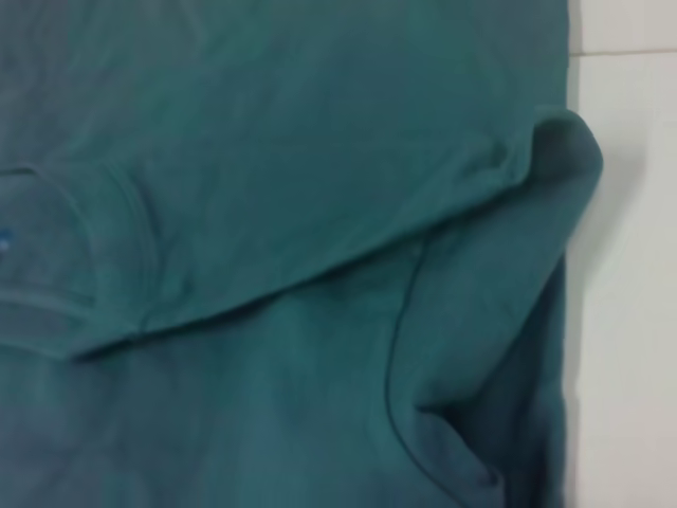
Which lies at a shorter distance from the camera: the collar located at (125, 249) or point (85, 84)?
Closer: the collar located at (125, 249)

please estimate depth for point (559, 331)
Somewhere near 23.5 centimeters.

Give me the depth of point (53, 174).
Maybe 35.7 centimeters.

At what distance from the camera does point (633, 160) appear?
Roughly 27.0 centimeters from the viewpoint.

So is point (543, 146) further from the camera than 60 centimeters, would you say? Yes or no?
No

